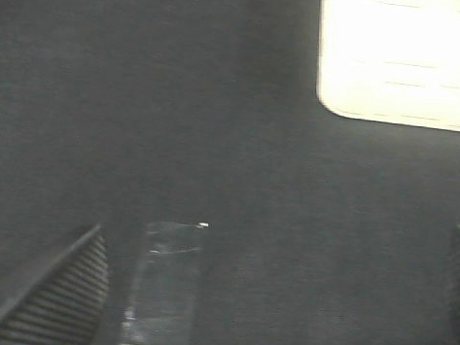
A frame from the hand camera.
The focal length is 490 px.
Q: In the gripper's own coordinates, how far up or down is the white bin at (443, 45) from its approach axis? [metres] Count down as positive.
A: -0.002
Q: If the hand keeps moving straight where it points, how far until the fingertips are level with the white bin at (443, 45)? [metres]
A: 0.274
Q: If I wanted my jaws lined up with the white bin at (443, 45), how far would I slide sideways? [metres] Count right as positive.
A: +0.134
